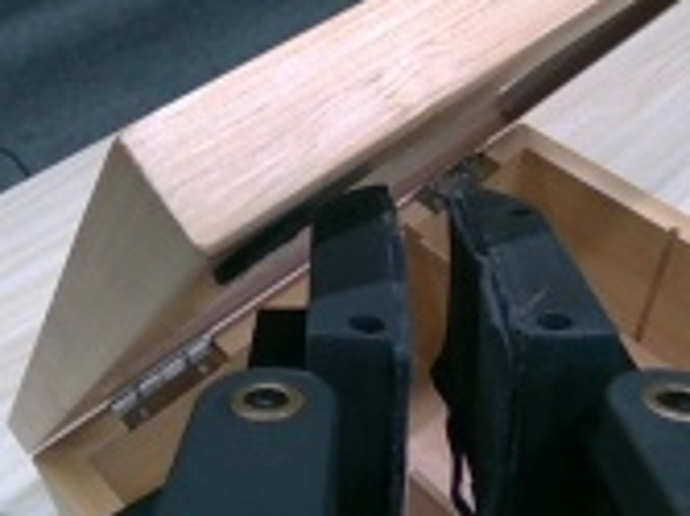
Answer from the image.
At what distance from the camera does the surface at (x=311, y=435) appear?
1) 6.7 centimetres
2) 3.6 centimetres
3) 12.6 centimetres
1

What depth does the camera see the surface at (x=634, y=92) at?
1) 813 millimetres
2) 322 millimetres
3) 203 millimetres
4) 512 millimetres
4

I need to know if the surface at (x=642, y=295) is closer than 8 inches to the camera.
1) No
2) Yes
1

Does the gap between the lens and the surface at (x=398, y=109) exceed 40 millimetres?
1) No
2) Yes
2

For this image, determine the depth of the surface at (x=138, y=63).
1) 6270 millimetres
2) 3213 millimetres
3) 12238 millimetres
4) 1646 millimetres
4

